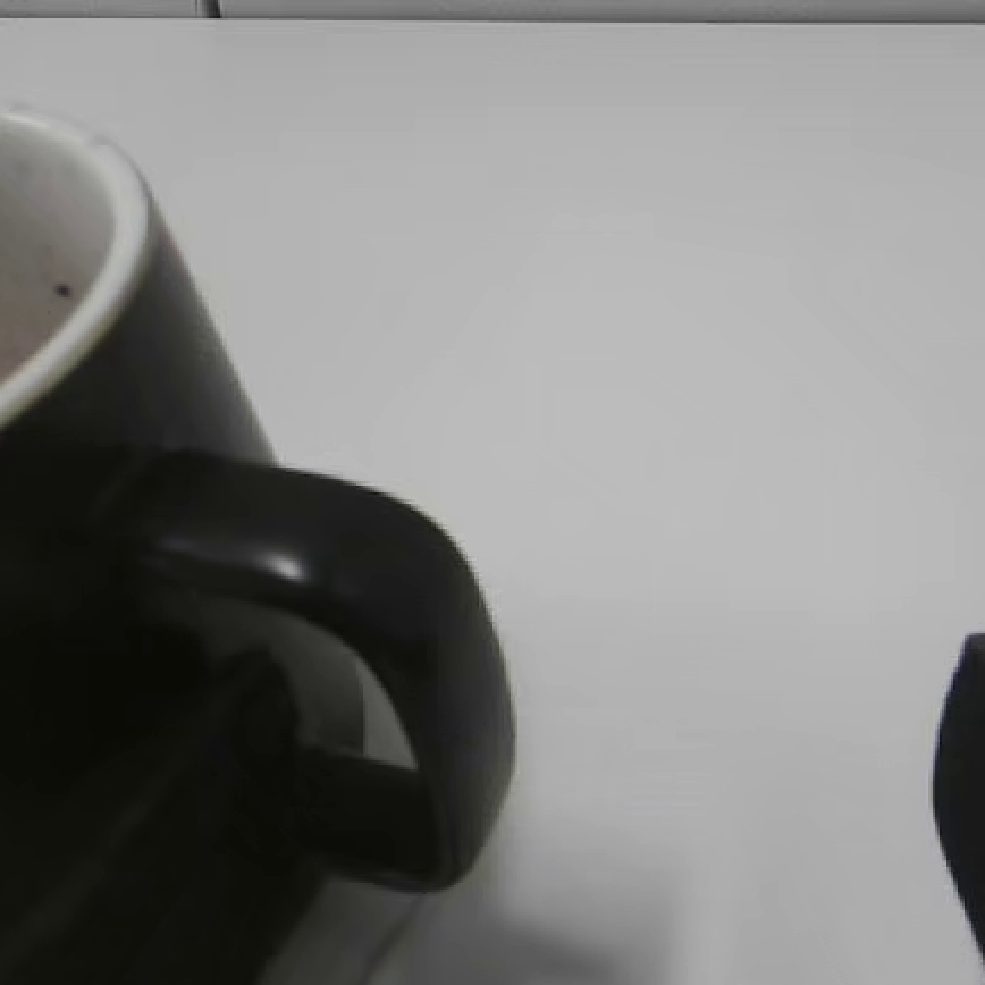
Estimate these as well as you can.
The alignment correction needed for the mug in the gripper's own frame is 44 millimeters left and 22 millimeters up.
